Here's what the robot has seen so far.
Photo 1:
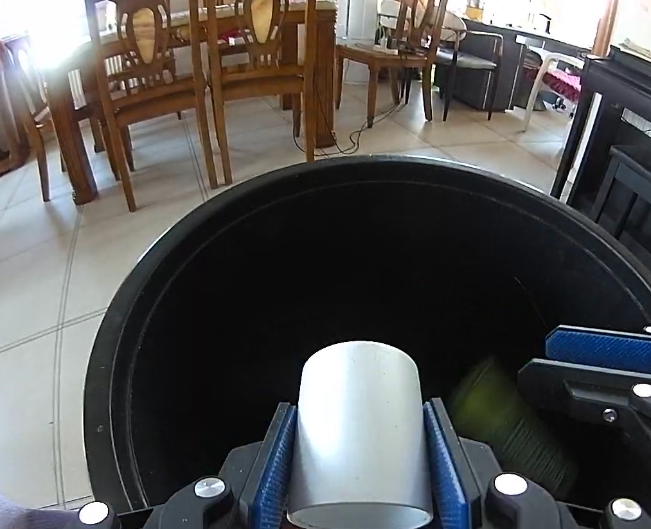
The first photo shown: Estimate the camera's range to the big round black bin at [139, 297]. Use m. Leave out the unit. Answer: 0.16
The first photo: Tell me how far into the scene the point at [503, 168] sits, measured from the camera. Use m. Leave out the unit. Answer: 1.96
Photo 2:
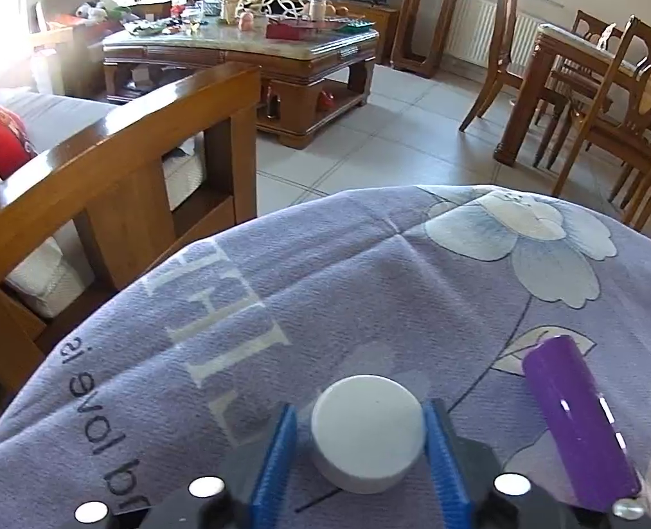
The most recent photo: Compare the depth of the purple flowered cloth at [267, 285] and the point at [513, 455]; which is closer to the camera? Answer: point at [513, 455]
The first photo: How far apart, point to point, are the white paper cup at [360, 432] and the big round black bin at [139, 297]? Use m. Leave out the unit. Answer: 0.11
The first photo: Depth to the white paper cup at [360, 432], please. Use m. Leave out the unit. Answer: 0.09
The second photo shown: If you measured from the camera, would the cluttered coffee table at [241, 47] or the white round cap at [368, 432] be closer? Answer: white round cap
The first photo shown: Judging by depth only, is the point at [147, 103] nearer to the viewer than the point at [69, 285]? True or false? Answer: False.
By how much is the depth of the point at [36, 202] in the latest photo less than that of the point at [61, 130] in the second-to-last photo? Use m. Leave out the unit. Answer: 0.95
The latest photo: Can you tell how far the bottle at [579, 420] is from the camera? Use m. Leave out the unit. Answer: 0.11
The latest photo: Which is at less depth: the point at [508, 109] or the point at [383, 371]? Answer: point at [383, 371]
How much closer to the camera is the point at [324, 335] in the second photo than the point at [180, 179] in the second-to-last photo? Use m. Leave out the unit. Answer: 1.59
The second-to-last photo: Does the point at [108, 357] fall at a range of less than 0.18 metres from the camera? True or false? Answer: True.
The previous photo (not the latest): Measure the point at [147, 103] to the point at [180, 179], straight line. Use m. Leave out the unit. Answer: 0.41
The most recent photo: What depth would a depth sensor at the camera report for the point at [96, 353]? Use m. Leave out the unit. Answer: 0.12
